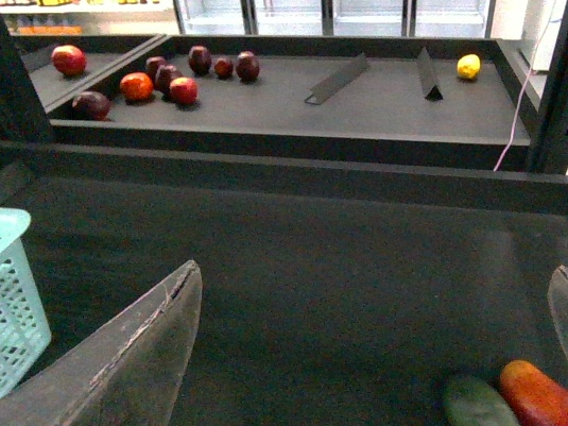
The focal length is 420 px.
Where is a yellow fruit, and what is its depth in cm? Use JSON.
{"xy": [467, 66], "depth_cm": 140.5}
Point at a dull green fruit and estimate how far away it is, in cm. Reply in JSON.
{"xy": [478, 408], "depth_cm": 44.3}
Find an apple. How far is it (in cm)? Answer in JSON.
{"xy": [183, 90], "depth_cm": 125.3}
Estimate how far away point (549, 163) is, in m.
0.780
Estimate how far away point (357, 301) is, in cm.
62.5
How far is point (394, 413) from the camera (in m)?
0.477
